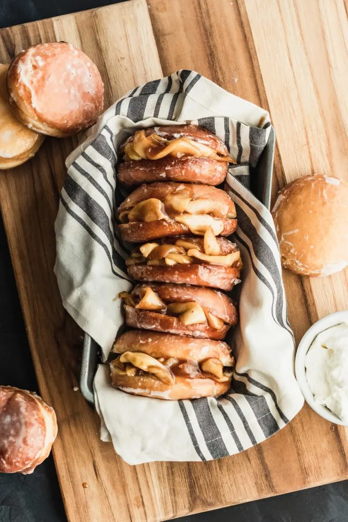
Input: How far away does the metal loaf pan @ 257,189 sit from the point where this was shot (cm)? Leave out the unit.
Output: 59.7
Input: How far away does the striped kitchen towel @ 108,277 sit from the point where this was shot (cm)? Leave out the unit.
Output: 57.6
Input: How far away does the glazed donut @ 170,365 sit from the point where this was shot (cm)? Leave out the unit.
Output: 54.4
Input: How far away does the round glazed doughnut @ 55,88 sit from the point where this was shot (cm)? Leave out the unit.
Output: 58.0
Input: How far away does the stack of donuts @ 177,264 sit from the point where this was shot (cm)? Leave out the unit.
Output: 54.4
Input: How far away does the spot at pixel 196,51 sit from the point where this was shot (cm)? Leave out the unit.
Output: 63.8
